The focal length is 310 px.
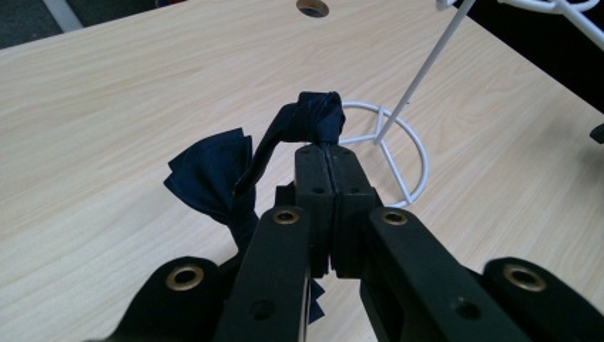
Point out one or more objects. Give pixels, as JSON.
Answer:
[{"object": "dark navy bow tie", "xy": [235, 167]}]

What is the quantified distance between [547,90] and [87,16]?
156.4cm

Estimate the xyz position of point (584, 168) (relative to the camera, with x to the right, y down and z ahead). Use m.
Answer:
(0.368, -0.003, 0.399)

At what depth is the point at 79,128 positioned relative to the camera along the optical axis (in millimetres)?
283

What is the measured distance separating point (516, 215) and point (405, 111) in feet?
0.56

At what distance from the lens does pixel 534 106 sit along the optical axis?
0.44 meters

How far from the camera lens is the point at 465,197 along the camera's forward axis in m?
0.33

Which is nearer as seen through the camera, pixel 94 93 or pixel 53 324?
pixel 53 324

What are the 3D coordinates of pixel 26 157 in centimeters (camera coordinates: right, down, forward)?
(-23.4, -1.2, 26.0)

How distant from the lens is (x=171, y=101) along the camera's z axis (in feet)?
1.05

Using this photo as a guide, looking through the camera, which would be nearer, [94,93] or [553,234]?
[94,93]

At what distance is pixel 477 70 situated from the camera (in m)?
0.46

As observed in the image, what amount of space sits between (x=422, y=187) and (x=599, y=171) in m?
0.28

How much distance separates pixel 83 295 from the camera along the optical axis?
219mm

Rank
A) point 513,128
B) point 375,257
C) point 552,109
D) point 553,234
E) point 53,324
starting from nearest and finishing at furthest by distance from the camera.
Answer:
point 375,257, point 53,324, point 553,234, point 513,128, point 552,109

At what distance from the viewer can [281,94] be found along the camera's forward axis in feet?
1.17

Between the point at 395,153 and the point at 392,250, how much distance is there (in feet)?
0.96

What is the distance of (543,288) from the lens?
0.06 m
